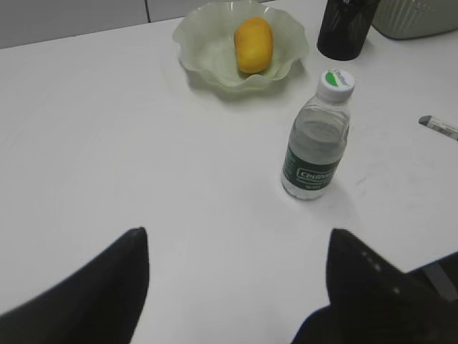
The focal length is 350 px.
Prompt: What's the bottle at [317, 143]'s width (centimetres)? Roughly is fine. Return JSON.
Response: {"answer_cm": 6}

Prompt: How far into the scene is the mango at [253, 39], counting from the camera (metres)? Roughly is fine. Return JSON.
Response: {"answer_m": 0.55}

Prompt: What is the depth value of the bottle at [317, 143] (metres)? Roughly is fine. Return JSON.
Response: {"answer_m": 0.35}

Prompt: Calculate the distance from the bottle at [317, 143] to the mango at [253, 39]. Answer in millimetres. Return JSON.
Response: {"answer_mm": 268}

